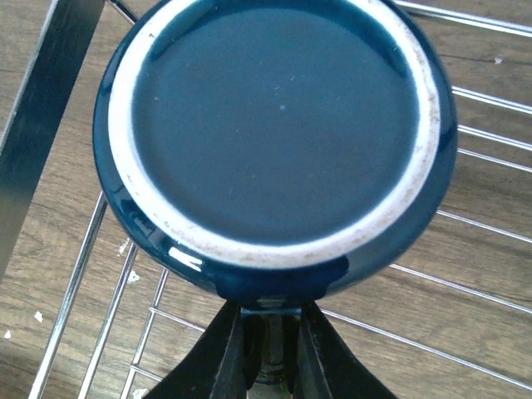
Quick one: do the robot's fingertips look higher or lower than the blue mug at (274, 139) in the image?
lower

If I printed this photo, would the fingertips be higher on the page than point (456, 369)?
yes

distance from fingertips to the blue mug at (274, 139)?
5.4 centimeters

